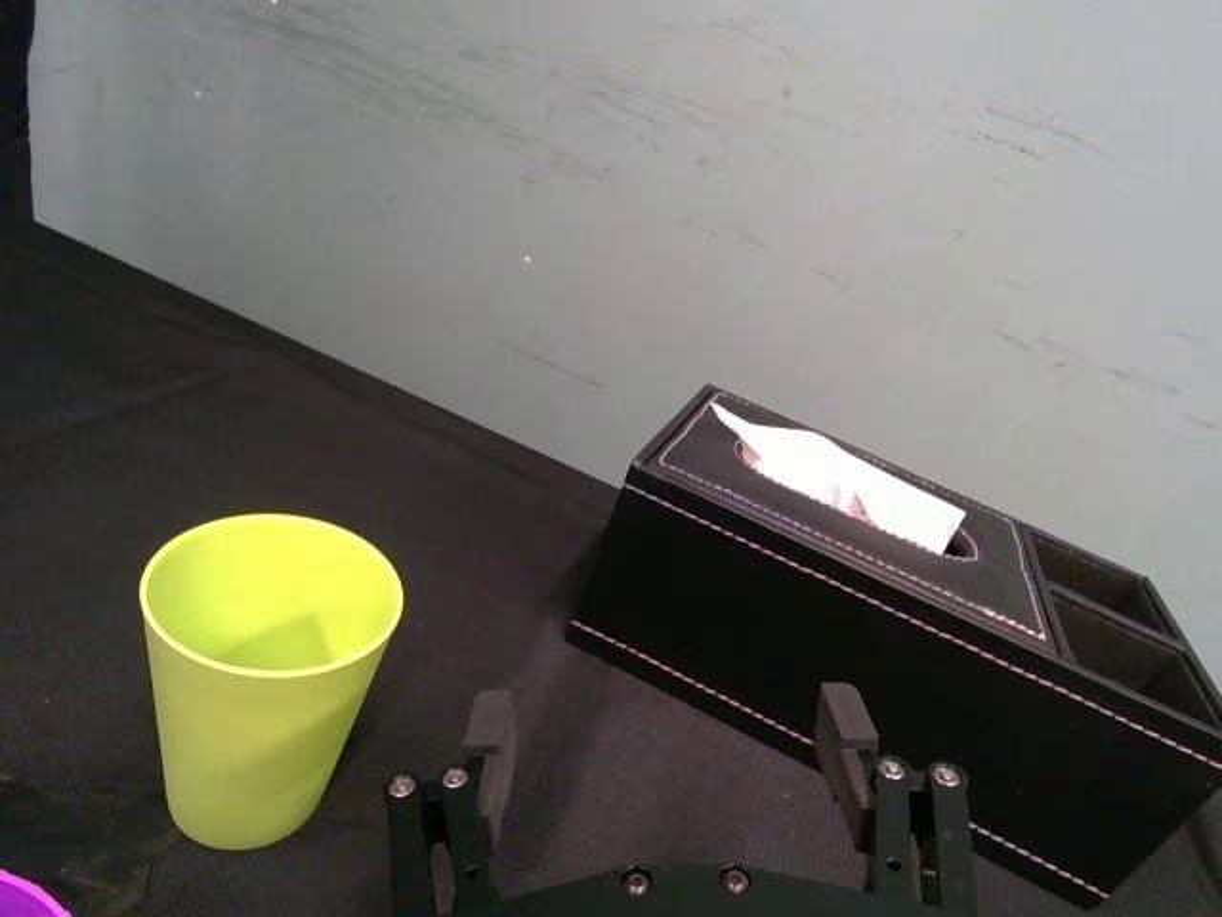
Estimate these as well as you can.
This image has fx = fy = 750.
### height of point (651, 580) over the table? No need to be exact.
approximately 0.05 metres

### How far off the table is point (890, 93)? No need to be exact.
approximately 0.27 metres

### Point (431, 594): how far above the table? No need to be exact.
approximately 0.00 metres

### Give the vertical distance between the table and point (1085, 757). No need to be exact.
approximately 0.07 metres

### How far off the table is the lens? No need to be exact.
approximately 0.23 metres

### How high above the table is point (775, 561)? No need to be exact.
approximately 0.08 metres

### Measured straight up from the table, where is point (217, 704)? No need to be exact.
approximately 0.07 metres

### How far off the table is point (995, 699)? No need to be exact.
approximately 0.07 metres

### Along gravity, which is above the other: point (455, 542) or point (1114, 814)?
point (1114, 814)

